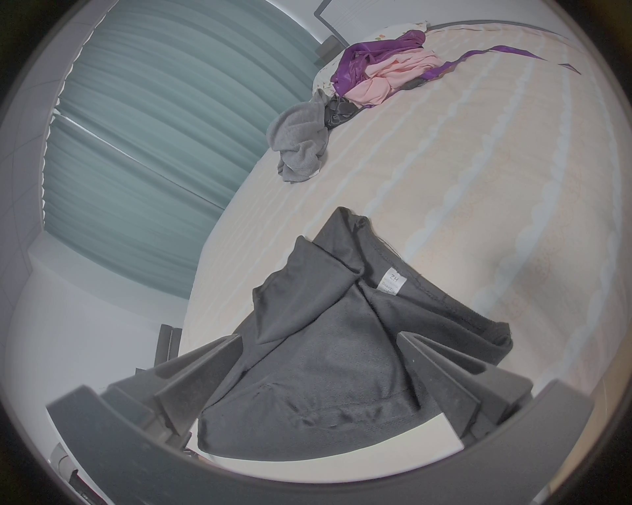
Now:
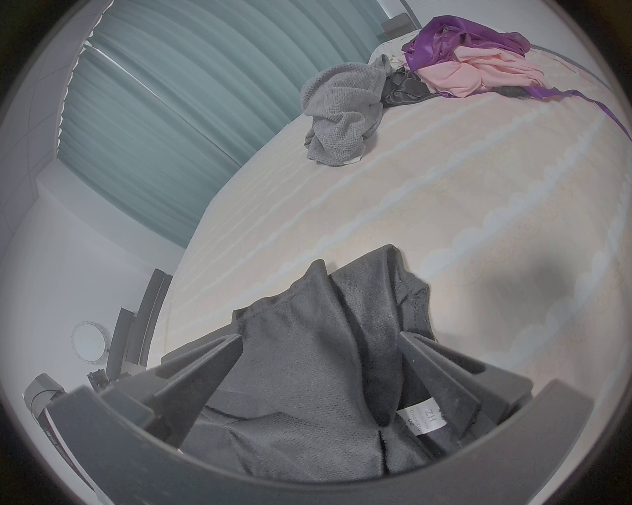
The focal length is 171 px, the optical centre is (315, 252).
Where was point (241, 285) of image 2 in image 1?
[256, 283]
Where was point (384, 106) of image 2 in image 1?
[328, 128]
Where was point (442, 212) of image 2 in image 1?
[369, 181]
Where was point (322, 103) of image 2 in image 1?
[284, 140]
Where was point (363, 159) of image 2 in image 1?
[321, 170]
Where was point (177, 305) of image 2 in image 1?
[197, 337]
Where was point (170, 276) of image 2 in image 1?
[178, 329]
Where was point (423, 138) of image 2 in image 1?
[355, 144]
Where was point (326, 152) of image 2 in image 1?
[295, 173]
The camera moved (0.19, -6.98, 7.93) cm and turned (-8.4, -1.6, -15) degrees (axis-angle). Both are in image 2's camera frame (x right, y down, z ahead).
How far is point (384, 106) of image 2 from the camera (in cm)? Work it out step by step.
Match in image 1: (328, 128)
Lens distortion: too large to triangulate
Depth by eye ≈ 25.5 cm
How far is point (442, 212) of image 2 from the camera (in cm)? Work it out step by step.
Match in image 1: (369, 181)
Lens distortion: too large to triangulate
Depth by eye ≈ 11.5 cm
